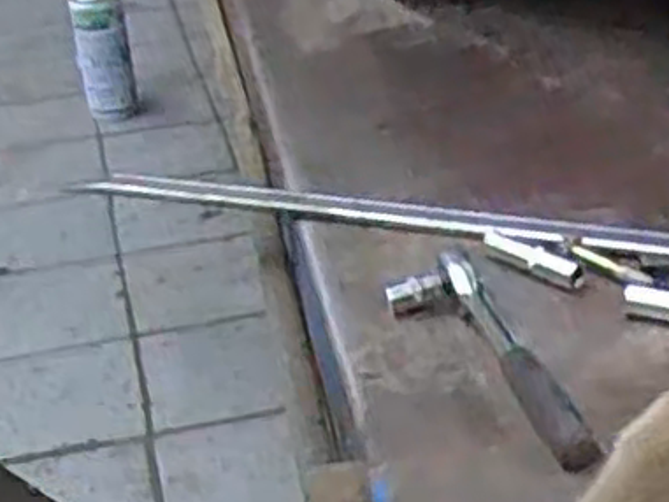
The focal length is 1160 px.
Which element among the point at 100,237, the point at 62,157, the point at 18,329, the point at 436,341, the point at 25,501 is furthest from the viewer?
the point at 62,157

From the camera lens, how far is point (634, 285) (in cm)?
79.7

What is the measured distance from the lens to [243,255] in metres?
1.192

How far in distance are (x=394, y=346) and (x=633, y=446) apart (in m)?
0.546

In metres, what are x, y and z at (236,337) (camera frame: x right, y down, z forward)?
(-0.092, 0.081, 1.082)

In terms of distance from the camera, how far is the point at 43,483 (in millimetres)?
905

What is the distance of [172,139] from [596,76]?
0.563 meters

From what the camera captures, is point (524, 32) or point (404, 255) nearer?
point (404, 255)

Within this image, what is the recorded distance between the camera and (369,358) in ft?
2.500

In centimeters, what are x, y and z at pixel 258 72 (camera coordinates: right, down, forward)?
(-7.6, -17.8, 117.7)

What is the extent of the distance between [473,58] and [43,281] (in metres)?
0.498

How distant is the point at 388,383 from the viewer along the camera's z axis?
29.18 inches

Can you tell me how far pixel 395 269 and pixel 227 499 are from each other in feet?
0.728

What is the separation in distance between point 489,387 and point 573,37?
1.886 feet

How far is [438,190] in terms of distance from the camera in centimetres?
95.1

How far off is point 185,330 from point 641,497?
0.915 m

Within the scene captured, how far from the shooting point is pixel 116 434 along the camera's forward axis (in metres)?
0.971

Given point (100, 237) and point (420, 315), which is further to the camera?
point (100, 237)

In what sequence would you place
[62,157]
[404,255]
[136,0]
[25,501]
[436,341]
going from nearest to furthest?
[25,501] < [436,341] < [404,255] < [62,157] < [136,0]

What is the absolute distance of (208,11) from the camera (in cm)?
161.4

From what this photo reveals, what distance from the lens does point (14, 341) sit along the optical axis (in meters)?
1.102

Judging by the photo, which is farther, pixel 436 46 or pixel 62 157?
pixel 62 157

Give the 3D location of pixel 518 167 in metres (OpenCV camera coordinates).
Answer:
(0.156, -0.070, 0.981)
